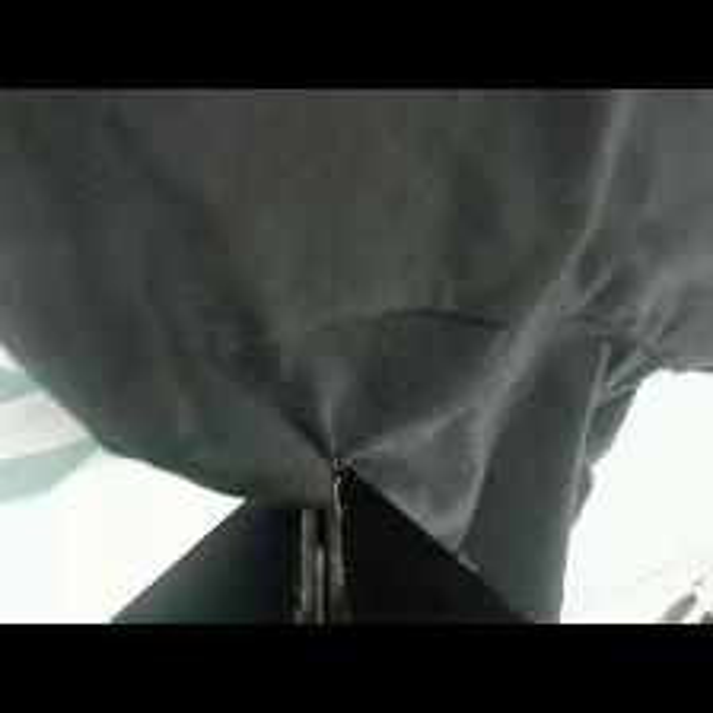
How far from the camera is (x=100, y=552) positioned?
0.518ft

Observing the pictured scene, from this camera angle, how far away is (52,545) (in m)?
0.150

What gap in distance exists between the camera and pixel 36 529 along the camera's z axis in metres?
0.144

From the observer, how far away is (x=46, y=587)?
15.5cm
